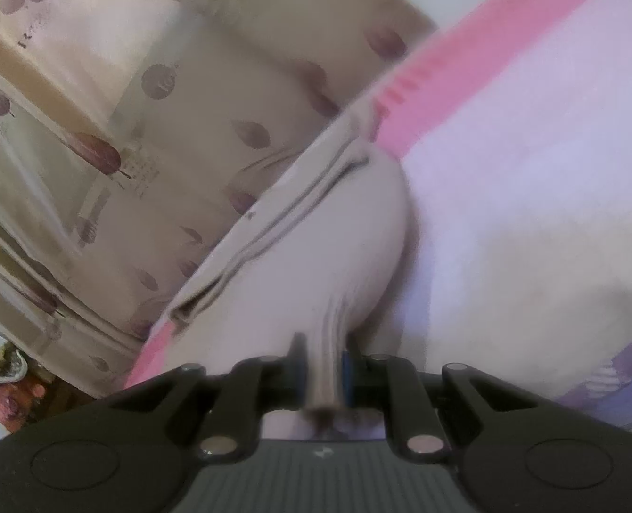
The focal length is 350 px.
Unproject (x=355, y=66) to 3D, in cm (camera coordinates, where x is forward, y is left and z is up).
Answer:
(56.1, -6.8, 34.0)

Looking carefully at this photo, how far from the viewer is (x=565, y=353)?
9.3 centimetres

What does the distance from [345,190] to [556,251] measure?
228 mm

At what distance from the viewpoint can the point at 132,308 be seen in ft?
3.031

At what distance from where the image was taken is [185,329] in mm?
521

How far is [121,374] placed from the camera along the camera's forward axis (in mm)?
1146

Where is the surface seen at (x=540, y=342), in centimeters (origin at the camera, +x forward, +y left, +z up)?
(10.4, -7.9, -3.0)

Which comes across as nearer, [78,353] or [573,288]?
[573,288]

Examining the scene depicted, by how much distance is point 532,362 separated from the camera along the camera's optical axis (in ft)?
0.335

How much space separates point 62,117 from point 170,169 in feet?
0.954

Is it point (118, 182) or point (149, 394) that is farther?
point (118, 182)

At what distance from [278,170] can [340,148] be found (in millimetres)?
341

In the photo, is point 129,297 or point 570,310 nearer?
point 570,310

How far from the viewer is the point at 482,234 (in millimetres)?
160

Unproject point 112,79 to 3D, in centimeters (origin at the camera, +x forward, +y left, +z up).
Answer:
(58.1, 43.0, 37.2)

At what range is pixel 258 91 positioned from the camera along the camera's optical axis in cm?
61.1

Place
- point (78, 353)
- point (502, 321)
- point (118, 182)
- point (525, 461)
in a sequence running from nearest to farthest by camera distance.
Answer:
point (525, 461) → point (502, 321) → point (118, 182) → point (78, 353)

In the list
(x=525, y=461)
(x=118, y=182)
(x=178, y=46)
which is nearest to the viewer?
(x=525, y=461)

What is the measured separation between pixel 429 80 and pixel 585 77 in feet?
0.797

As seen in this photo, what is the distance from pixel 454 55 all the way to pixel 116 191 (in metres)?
0.756

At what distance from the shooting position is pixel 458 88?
0.287m

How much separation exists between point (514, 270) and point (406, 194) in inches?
4.79

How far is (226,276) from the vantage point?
47.4cm
